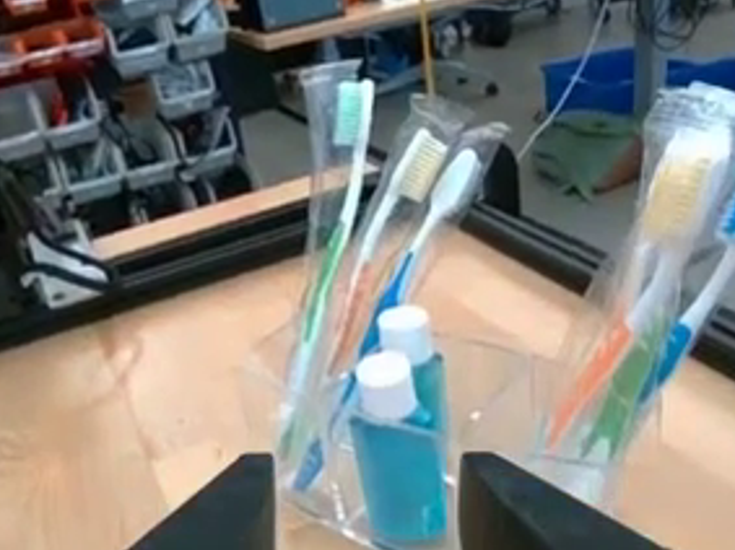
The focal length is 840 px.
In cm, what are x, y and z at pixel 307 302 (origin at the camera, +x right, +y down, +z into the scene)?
(-3.0, 1.4, 40.6)

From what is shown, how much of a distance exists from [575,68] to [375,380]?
3.43 m

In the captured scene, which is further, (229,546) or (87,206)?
(87,206)

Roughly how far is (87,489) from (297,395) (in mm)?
142

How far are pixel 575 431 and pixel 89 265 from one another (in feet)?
1.52

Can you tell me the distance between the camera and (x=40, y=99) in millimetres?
2133

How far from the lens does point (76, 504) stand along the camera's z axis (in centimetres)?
43.7

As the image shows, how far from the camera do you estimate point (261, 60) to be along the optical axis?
2946 millimetres

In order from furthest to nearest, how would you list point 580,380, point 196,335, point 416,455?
point 196,335, point 416,455, point 580,380

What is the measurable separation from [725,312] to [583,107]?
3.14m

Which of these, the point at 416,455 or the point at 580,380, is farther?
the point at 416,455

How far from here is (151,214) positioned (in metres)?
2.36

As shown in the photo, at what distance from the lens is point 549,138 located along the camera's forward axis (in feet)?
10.88

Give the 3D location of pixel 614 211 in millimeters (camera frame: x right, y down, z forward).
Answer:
(809, -205, 2906)

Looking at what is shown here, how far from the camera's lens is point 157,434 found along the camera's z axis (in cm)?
48.8

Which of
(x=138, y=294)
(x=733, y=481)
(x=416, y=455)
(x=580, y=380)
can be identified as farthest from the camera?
(x=138, y=294)

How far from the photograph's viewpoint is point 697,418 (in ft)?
1.45

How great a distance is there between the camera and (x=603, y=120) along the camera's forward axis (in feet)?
10.67

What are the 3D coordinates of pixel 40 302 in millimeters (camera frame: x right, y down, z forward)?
(-256, 21, 636)

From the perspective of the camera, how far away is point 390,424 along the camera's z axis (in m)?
0.34

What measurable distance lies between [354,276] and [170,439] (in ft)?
0.56

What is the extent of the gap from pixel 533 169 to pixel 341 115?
2.97m

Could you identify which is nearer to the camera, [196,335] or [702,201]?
[702,201]
